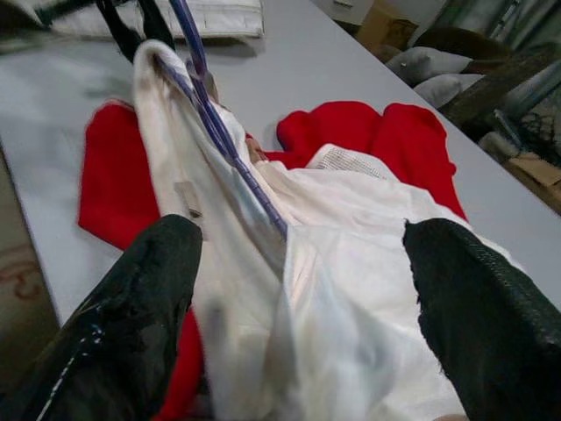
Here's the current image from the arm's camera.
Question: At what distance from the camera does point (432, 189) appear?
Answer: 447mm.

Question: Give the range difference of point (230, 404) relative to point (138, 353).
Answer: 116mm.

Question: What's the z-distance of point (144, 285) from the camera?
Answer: 66mm.

